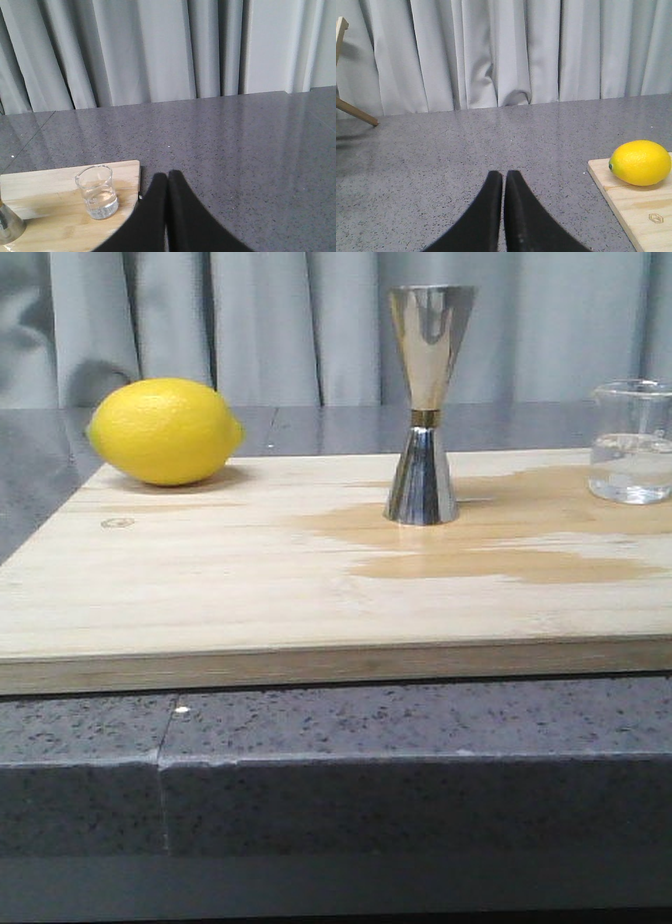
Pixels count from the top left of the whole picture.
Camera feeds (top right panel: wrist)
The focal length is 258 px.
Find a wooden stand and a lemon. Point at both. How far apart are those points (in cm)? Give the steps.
Wooden stand: pixel (346, 105), depth: about 57.3 cm
Lemon: pixel (640, 162), depth: about 35.7 cm
Difference across the image: about 53.8 cm
Depth difference = 57.3 - 35.7 = 21.6 cm
Total distance = sqrt(difference across the image^2 + depth difference^2) = sqrt(53.8^2 + 21.6^2) = 58.0 cm
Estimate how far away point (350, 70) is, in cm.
67.8
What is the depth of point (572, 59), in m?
0.70
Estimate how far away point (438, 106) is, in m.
0.74
